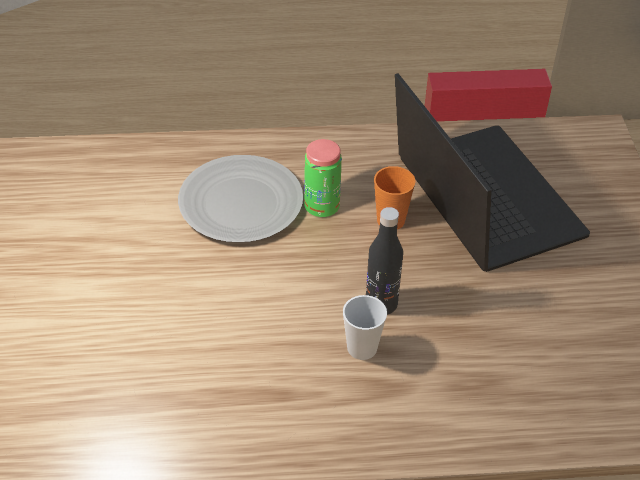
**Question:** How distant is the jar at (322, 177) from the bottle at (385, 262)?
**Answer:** Between the bottle at (385, 262) and the jar at (322, 177), the distance is 0.27 meters.

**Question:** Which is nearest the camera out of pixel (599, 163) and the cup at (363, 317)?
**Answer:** Measured from the camera, the closer of pixel (599, 163) and the cup at (363, 317) is the cup at (363, 317).

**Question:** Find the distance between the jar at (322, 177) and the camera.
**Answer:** The jar at (322, 177) has a depth from the camera of 1.96 meters.

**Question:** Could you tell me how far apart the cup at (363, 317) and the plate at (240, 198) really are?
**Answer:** As the crow flies, the cup at (363, 317) to the plate at (240, 198) is 0.41 meters.

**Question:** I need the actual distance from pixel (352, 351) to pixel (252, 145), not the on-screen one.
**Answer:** The direct distance between pixel (352, 351) and pixel (252, 145) works out to 0.59 meters.

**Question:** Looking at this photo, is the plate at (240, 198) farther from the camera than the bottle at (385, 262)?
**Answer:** yes

